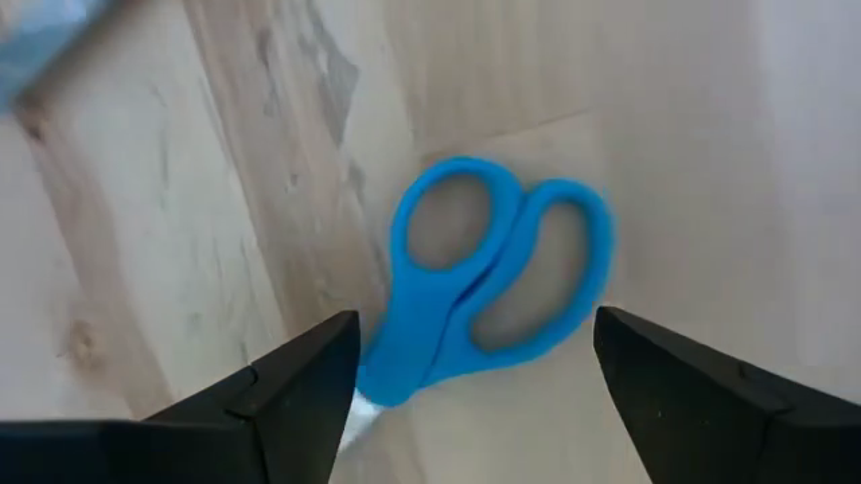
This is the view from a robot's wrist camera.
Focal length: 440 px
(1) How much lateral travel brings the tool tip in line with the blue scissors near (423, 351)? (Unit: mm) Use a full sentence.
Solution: Relative to the jaws, the side-to-side position of the blue scissors near (423, 351) is 13 millimeters left.
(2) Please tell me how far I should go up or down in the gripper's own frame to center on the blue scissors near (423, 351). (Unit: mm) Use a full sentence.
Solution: To bring the jaws onto the blue scissors near (423, 351) vertically in the wrist view, the gripper should travel 11 millimeters down.
